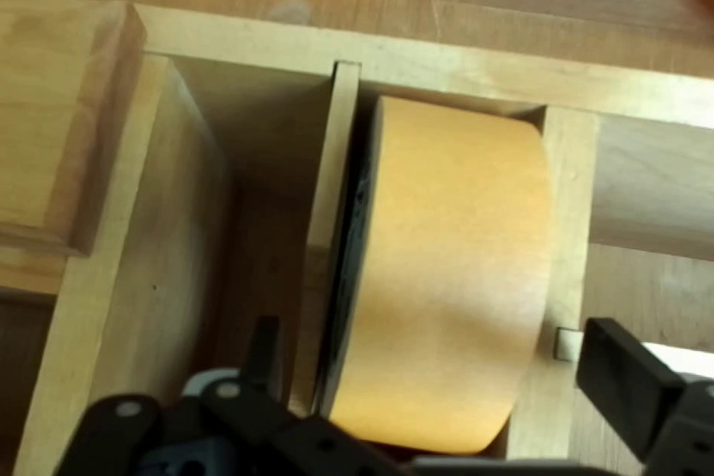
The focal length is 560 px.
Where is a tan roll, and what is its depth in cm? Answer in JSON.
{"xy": [447, 280], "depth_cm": 15.3}
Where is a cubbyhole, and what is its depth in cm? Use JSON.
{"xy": [569, 175], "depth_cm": 18.2}
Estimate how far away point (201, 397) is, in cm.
11.3
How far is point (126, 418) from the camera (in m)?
0.104
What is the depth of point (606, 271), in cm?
31.5
